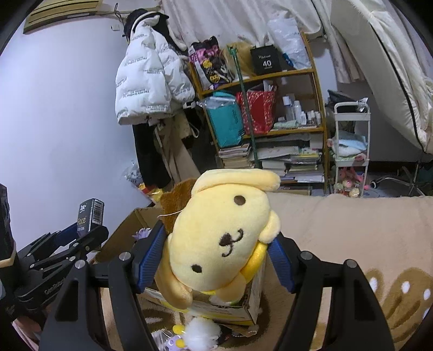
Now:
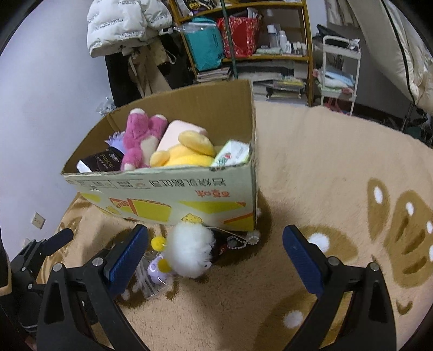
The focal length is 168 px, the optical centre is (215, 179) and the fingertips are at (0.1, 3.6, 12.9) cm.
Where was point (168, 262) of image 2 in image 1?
[184, 342]
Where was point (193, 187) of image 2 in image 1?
[206, 309]
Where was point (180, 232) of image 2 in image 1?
[195, 326]
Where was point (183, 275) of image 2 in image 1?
out of view
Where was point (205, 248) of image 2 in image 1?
[213, 337]
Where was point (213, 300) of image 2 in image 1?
out of view
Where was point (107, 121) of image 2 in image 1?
[136, 216]
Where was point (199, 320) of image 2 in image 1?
out of view
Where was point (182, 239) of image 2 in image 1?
[196, 331]
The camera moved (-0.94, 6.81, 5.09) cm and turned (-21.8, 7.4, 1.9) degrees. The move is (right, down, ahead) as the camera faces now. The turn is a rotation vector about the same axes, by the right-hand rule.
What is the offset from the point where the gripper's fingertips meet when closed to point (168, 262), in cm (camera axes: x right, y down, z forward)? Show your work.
Same point in image 1: (184, 342)
Lens distortion: too large to triangulate
Depth by eye ~ 14.7 cm
Right of the camera ~ -4.7 cm
Down from the camera ~ 8.4 cm
From the fingertips = (right, down, depth) - fingertips = (-4.7, 8.4, 14.7) - (0.1, 3.6, 12.9) = (-4.8, 4.8, 1.8) cm
Between the fingers? no
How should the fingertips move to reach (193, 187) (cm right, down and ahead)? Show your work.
Same point in image 1: (206, 309)
Lens distortion: too large to triangulate
Depth by eye ~ 11.7 cm
Right of the camera = (x - centre x) * depth / focal length = (193 - 215) * 11.7 / 168 = -1.5 cm
Down from the camera = (y - centre y) * depth / focal length = (187 - 179) * 11.7 / 168 = 0.6 cm
From the fingertips = (right, down, depth) - fingertips = (-1.5, 0.6, 11.7) - (0.1, 3.6, 12.9) = (-1.6, -3.0, -1.2) cm
Between the fingers? no
